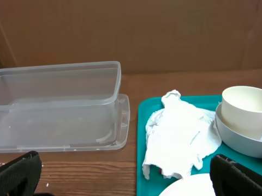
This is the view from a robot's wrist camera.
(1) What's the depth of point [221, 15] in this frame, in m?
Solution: Depth: 0.511 metres.
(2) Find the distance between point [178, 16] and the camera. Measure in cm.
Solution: That's 51.5 centimetres.
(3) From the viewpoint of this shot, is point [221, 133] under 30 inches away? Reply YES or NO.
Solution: YES
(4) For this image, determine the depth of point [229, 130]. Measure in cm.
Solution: Depth: 28.2 centimetres.
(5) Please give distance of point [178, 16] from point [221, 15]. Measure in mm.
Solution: Just about 122 millimetres.
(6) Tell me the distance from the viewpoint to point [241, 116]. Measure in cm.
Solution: It's roughly 26.0 centimetres from the lens.
